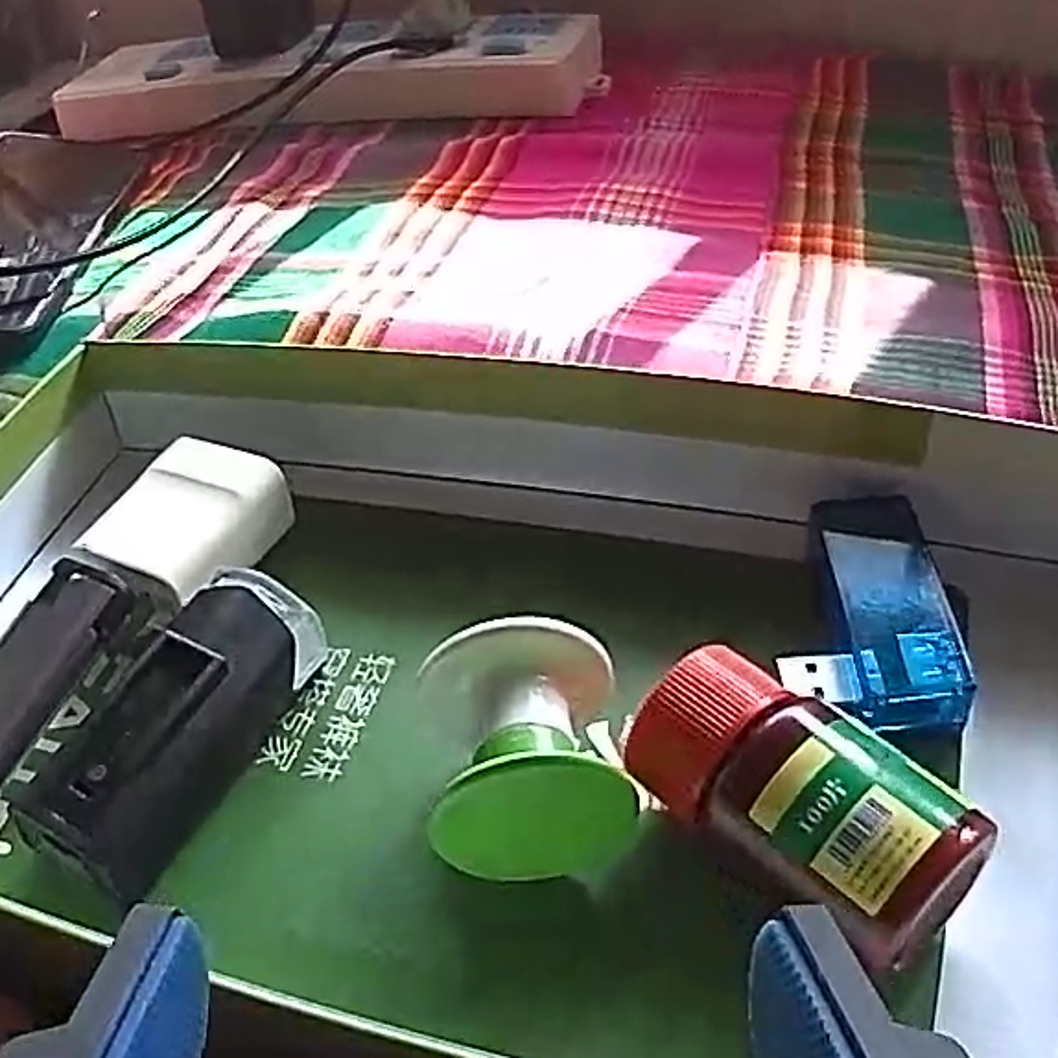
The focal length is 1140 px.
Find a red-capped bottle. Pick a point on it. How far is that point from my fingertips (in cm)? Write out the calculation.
Where the fingertips would meet: pixel (477, 958), depth ≈ 12.9 cm
Red-capped bottle: pixel (799, 793), depth ≈ 15.9 cm
Ahead = object depth - fingertip depth = 15.9 - 12.9 = 3.0 cm
Right of the fingertips ≈ 4.7 cm
Down from the fingertips ≈ -1.5 cm
Total distance = sqrt(ahead^2 + right^2 + down^2) = sqrt(3.0^2 + 4.7^2 + (-1.5)^2) = 5.8 cm
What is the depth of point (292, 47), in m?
0.471
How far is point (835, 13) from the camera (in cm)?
46.2
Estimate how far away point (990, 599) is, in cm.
21.8
